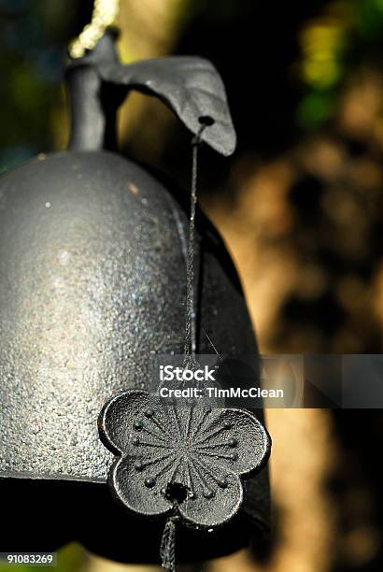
**Question:** The flower-shaped metal ornament — how wide is it in reality? [centimetres] Answer in a sentence.
**Answer:** The width of the flower-shaped metal ornament is 3.9 cm.

**Question:** How far does the camera sit from the dark cord near [191, 261]? [centimetres] Answer in a sentence.
**Answer:** From where the picture was taken, the dark cord near [191, 261] is about 45.3 cm away.

**Question:** From this vantage point, how far off is the flower-shaped metal ornament? [centimetres] Answer in a sentence.
**Answer:** The camera is separated from the flower-shaped metal ornament by 40.7 cm.

